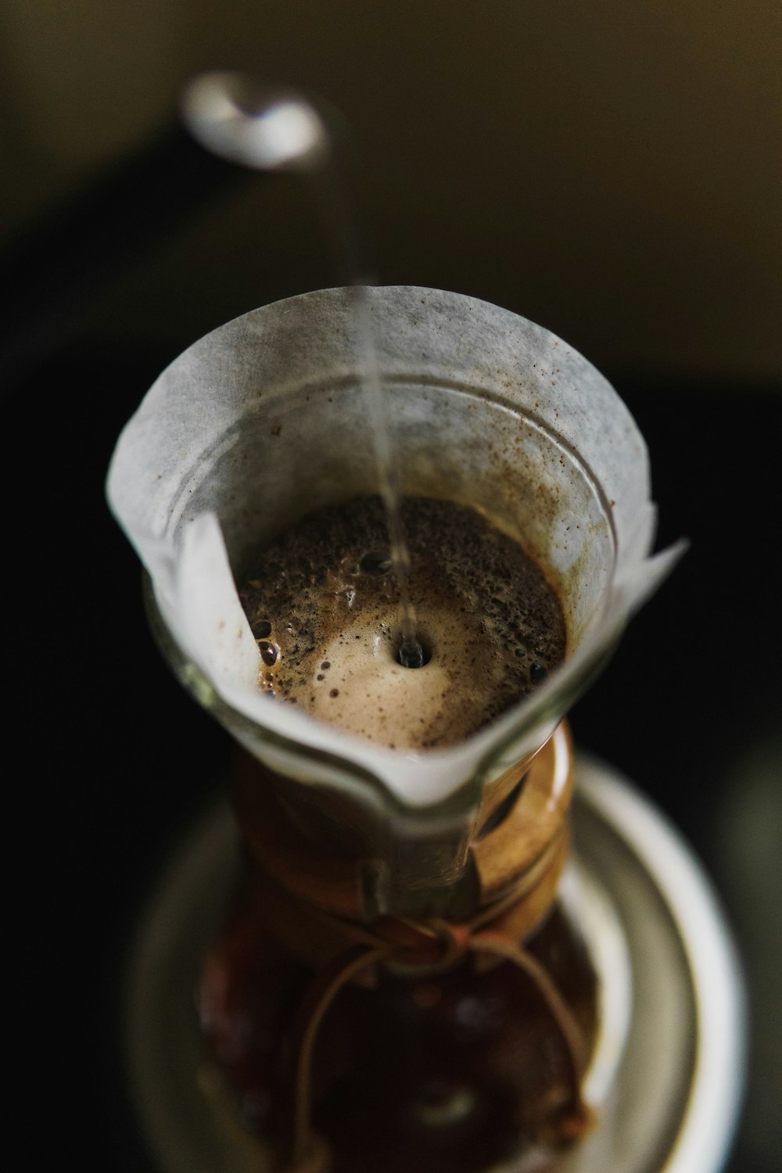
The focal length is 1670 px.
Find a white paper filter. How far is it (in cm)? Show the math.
Location: (319, 452)
Edge pixels: (112, 471), (652, 508)
Size in the image = sqrt((652 - 112)^2 + (508 - 471)^2) = 541 px
Physical size: about 13.6 cm
Depth = focal length * physical size / size in the image = 1670 * 13.6 / 541 = 42.0 cm
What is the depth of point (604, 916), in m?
0.58
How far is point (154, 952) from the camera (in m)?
0.61
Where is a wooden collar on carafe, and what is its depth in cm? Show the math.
Location: (335, 869)
Edge pixels: (256, 869), (568, 837)
Size in the image = sqrt((568 - 256)^2 + (869 - 837)^2) = 314 px
Physical size: about 8.5 cm
Depth = focal length * physical size / size in the image = 1670 * 8.5 / 314 = 45.2 cm
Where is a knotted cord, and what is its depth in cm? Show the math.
Location: (410, 954)
Edge pixels: (300, 1045), (542, 968)
Size in the image = sqrt((542 - 300)^2 + (1045 - 968)^2) = 254 px
Physical size: about 7.0 cm
Depth = focal length * physical size / size in the image = 1670 * 7.0 / 254 = 46.0 cm
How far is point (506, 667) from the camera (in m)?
0.43
